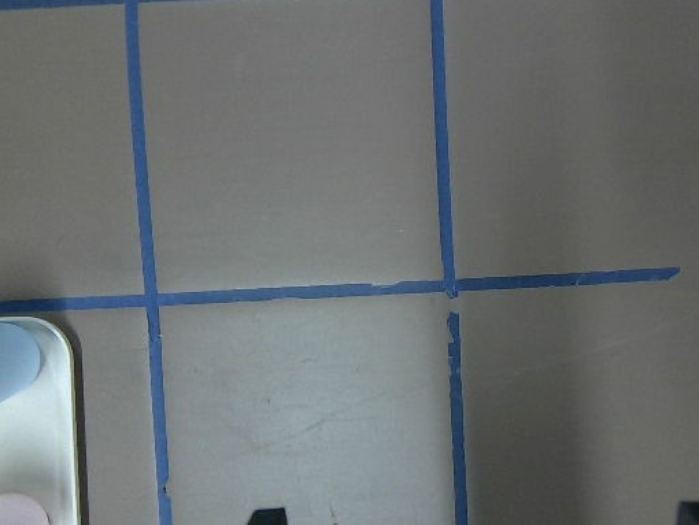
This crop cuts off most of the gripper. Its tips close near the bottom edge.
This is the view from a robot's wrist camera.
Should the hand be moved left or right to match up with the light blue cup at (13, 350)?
left
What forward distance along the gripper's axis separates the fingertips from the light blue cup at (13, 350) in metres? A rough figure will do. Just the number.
0.31
